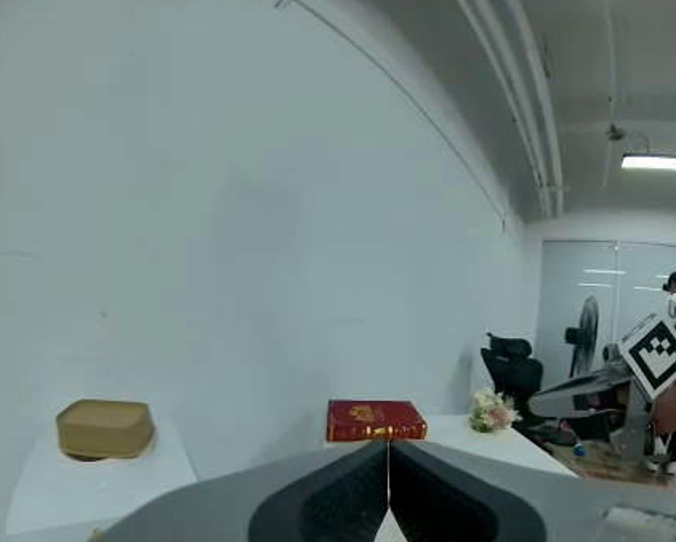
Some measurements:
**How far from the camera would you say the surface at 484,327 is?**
~1.80 meters.

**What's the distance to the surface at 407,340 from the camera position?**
~1.06 meters.

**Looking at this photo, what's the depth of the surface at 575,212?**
~2.52 meters.

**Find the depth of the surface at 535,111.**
~1.48 meters.

